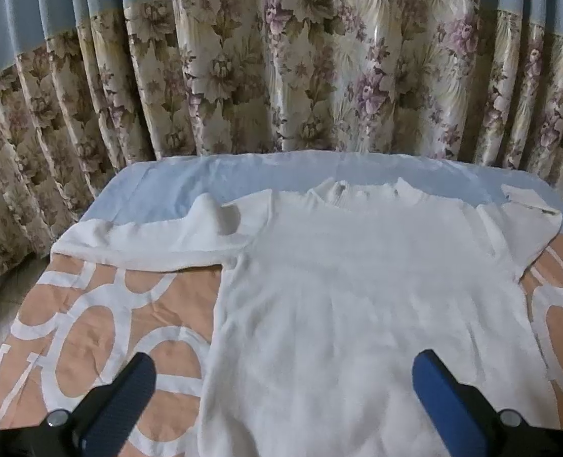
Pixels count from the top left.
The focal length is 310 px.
Range to the surface at (54, 209)? Use a full sentence.
Answer:
The range from the camera to the surface at (54, 209) is 104.6 cm.
What is the distance between the camera and the surface at (99, 351)? Use a full sentence.
Answer:
The surface at (99, 351) lies at roughly 29.2 cm from the camera.
Measure how far the surface at (464, 69) and the surface at (54, 209) are from each other. Use a full sentence.
Answer:
Measured point to point, the surface at (464, 69) and the surface at (54, 209) are 147.4 cm apart.
Which is the closer of the two, the surface at (190, 174) or the surface at (364, 422)? Use a full sentence.
Answer:
For the surface at (190, 174) versus the surface at (364, 422), closer to the camera is the surface at (364, 422).
hey which is further back, the surface at (464, 69) or the surface at (137, 89)
Use a full sentence.
Answer:
For the surface at (464, 69) versus the surface at (137, 89), the deeper object is the surface at (137, 89).
